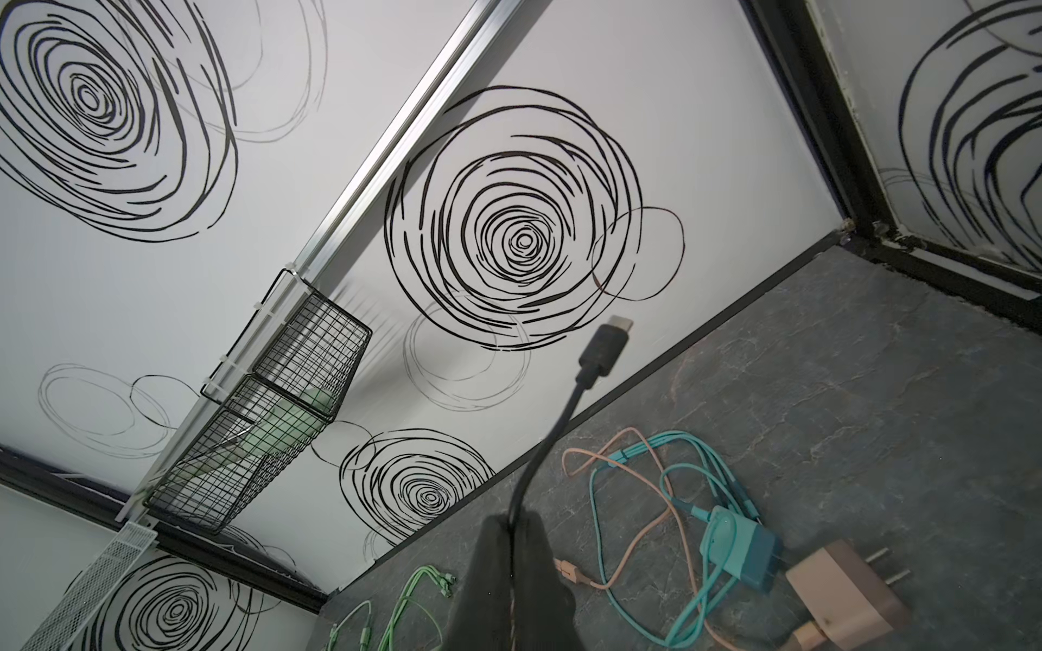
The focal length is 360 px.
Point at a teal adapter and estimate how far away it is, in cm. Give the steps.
Pixel: (750, 563)
Opposite edges: (729, 573), (755, 522)
Size in pixels = √((755 - 729)² + (573 - 522)²) = 57 px
Real size ≈ 4.2 cm
Distance = focal length · real size / size in pixels = 360 · 4.2 / 57 = 26.5 cm
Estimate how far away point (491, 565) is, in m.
0.07
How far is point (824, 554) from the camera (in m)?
0.25
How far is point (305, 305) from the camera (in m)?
0.46
